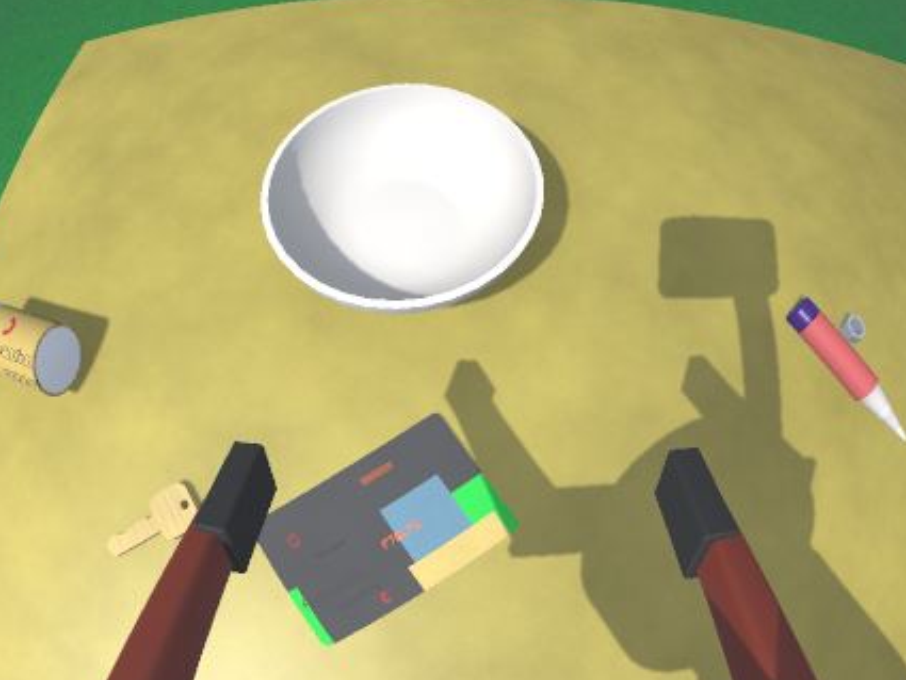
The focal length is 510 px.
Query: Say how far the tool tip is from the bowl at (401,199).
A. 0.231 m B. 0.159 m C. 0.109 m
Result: B
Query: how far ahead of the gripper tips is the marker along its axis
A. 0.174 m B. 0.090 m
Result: B
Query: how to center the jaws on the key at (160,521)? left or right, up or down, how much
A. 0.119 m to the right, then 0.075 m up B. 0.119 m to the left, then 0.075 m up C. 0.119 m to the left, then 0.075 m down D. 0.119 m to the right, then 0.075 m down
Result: C
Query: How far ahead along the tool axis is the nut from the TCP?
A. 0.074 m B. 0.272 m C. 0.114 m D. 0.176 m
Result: C
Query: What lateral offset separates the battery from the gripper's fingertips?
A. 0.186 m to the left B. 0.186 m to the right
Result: A
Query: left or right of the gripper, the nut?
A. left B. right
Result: B
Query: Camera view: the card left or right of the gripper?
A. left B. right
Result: A
